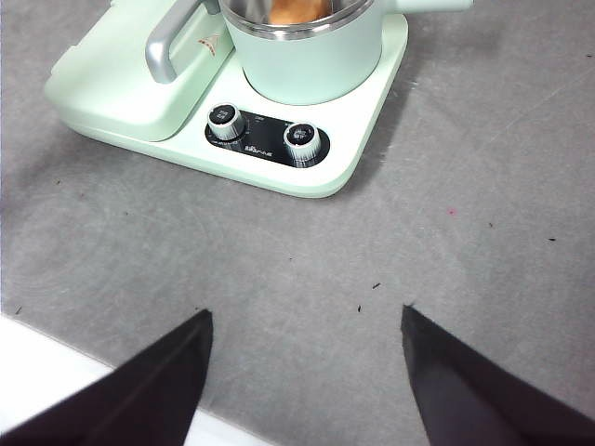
Lining up with the lid at (102,87) — what's the left/right and up/down move for the gripper?
(A) left: 21.1 cm, up: 4.3 cm
(B) right: 21.1 cm, up: 4.3 cm
(C) right: 21.1 cm, down: 4.3 cm
(D) left: 21.1 cm, down: 4.3 cm
=> A
What is the current distance between the fingertips and the orange-brown potato at (285,18)?
(A) 53.0 cm
(B) 33.4 cm
=> B
Please estimate how far the lid at (102,87) lies ahead of the gripper tips along its pointing axis.
(A) 8.8 cm
(B) 17.7 cm
(C) 72.0 cm
(D) 35.7 cm
=> D
